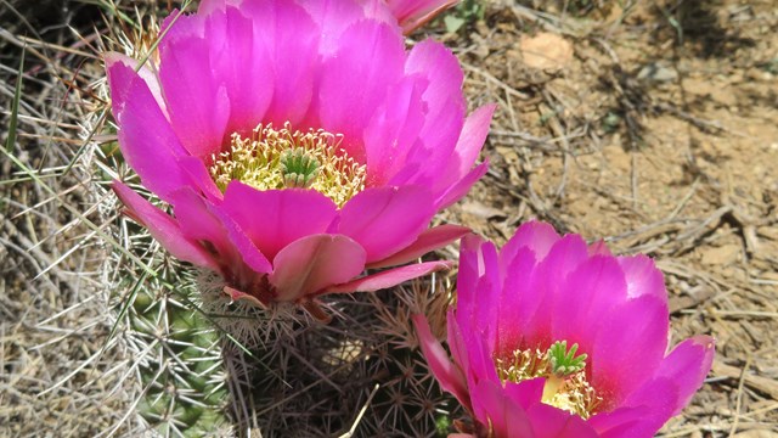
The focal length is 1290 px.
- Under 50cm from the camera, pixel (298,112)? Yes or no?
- yes
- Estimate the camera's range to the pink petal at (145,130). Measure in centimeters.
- 24.1cm
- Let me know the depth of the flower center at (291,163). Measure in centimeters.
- 27.0cm
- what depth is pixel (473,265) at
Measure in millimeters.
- 261mm
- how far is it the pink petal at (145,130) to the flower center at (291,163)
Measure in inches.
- 1.5in
